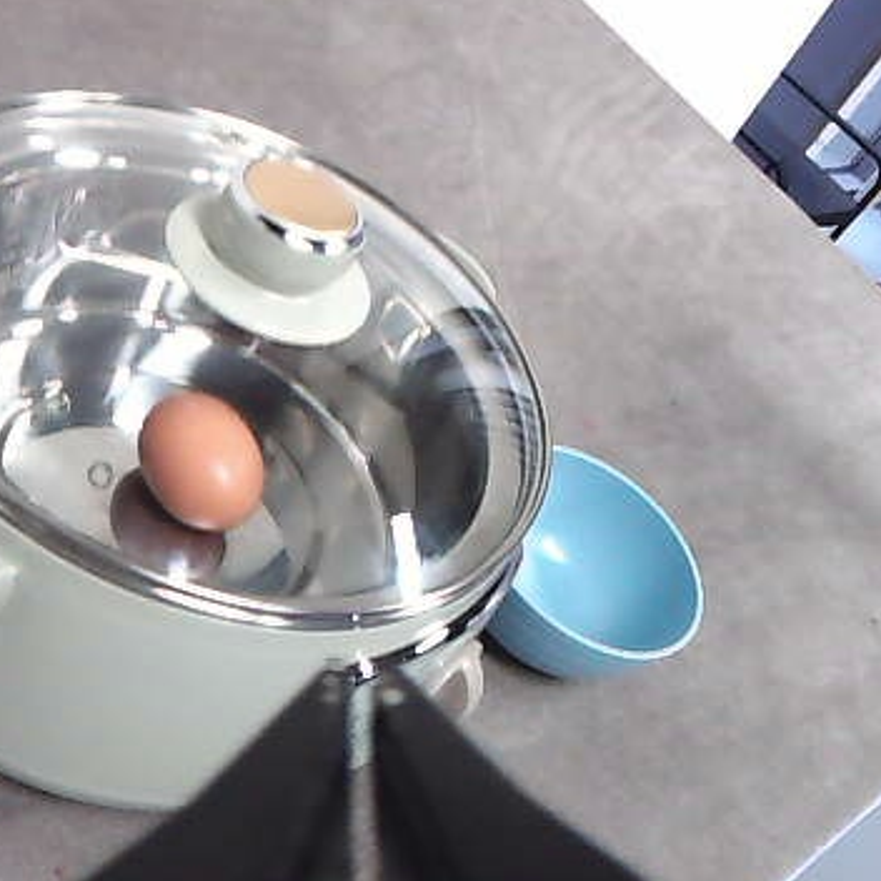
Input: Is the fingertip distance to the lid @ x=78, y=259 shorter than 20 inches? Write 1 for yes and 0 for no.
Output: 1
Input: How far do the arm's fingertips sit from the egg @ x=201, y=459?
Output: 11.7 inches
